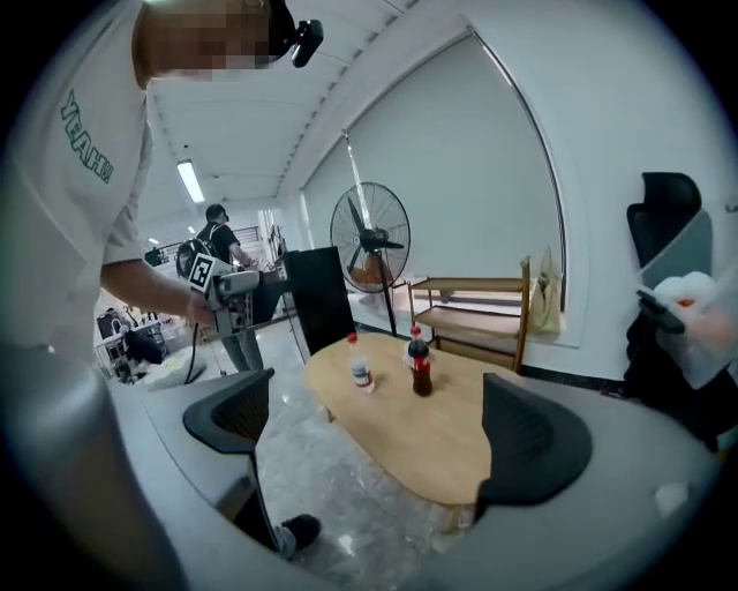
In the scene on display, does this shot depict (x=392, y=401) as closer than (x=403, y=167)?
Yes

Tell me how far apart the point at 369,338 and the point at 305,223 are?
311.1 centimetres

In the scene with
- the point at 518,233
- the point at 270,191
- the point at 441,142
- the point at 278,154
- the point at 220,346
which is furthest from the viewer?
the point at 270,191

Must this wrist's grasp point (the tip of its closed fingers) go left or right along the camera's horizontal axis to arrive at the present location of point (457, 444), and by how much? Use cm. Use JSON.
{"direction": "right", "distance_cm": 21.1}

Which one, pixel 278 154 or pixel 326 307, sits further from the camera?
pixel 278 154

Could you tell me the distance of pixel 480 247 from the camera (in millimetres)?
1119

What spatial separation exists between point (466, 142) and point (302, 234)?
316.0 cm

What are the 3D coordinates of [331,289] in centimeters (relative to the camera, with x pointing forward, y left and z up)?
(120.6, 28.7, 2.9)

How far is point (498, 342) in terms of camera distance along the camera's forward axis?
1.036 metres

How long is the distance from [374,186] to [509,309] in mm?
1214

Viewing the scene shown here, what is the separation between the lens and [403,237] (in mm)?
969

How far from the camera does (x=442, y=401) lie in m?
0.466

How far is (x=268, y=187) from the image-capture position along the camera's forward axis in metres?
3.050

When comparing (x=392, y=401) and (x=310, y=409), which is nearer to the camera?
(x=392, y=401)

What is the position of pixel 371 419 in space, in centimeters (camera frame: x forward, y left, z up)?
(45.9, 0.2, -37.9)

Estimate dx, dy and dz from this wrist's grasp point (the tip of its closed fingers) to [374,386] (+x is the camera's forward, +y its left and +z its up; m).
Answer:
(0.482, -0.013, -0.282)

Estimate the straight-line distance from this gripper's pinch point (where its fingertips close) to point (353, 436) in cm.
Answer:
46.3

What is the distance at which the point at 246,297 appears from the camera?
0.952 feet

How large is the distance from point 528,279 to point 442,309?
0.646 m

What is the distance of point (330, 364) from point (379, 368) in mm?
259

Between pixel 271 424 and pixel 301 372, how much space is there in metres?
0.617

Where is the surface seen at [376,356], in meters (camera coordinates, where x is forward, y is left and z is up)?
(0.803, -0.019, -0.298)

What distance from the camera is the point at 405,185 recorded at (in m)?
1.421

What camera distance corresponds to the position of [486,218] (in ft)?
3.347

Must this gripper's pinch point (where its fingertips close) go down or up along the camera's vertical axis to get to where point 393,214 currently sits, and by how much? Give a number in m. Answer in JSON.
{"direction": "up", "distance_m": 0.521}

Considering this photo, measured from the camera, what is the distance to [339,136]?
1753 mm

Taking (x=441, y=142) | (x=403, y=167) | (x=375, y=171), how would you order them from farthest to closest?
(x=375, y=171) > (x=403, y=167) > (x=441, y=142)
